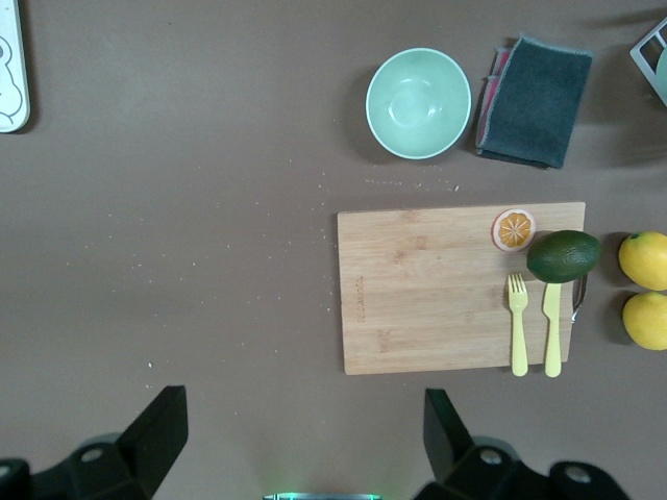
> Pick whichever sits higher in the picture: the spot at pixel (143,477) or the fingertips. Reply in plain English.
The fingertips are higher in the picture.
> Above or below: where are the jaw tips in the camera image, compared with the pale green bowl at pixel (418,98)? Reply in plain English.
The jaw tips appear below the pale green bowl at pixel (418,98) in the camera image.
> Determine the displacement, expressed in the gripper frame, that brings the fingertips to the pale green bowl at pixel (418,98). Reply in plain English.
4.5 in right, 8.2 in up and 14.0 in forward, gripper frame.
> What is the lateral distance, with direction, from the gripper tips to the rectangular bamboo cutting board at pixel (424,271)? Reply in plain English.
Should be 5.3 in right.
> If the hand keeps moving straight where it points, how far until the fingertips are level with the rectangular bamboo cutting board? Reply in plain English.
15.2 in in the pointing direction.
